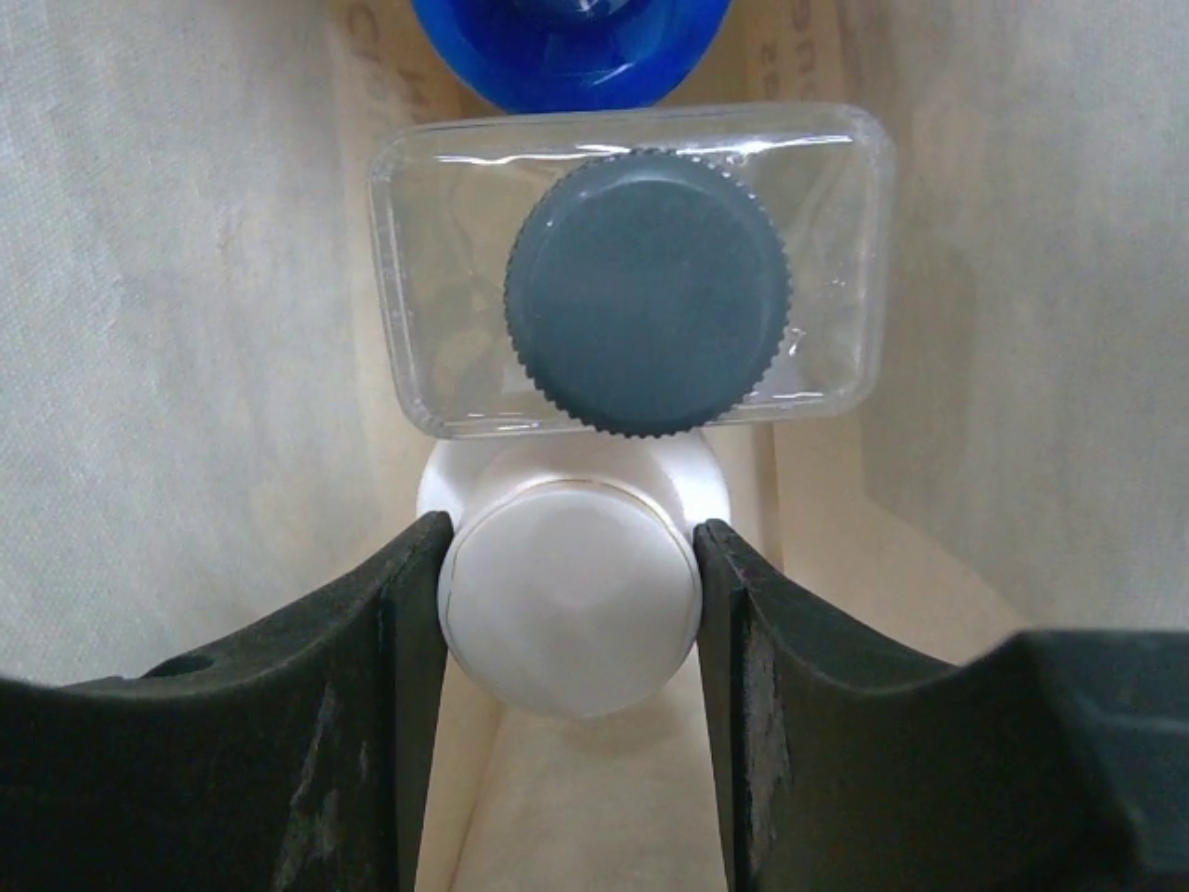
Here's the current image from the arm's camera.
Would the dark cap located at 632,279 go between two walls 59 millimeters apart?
Yep
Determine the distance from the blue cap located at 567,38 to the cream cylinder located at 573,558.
About 83 millimeters.
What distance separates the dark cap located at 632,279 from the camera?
That's 86 millimeters.
